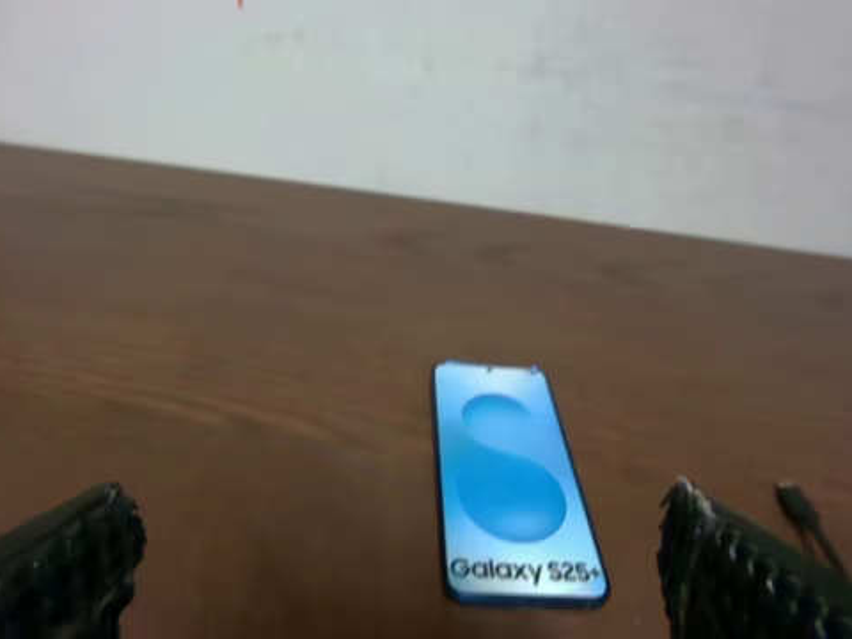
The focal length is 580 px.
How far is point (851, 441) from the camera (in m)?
0.363
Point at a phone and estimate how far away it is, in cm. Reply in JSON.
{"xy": [522, 560], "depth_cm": 26.1}
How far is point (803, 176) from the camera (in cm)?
56.6
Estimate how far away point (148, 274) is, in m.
0.437
